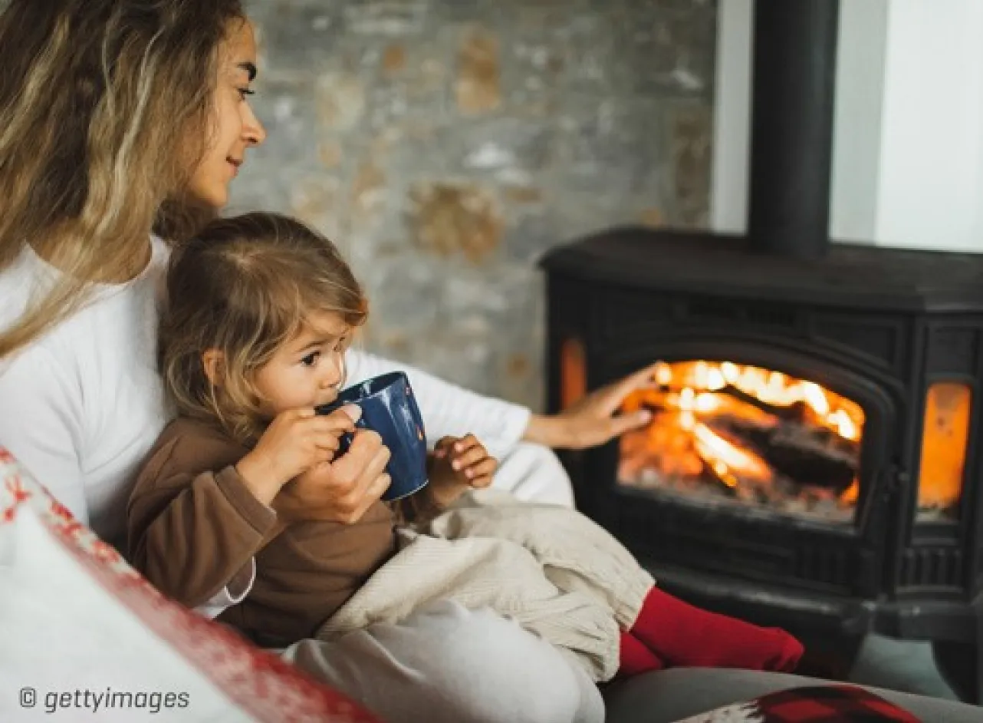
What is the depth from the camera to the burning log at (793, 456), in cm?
209.4
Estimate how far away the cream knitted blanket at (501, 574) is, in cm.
129.1
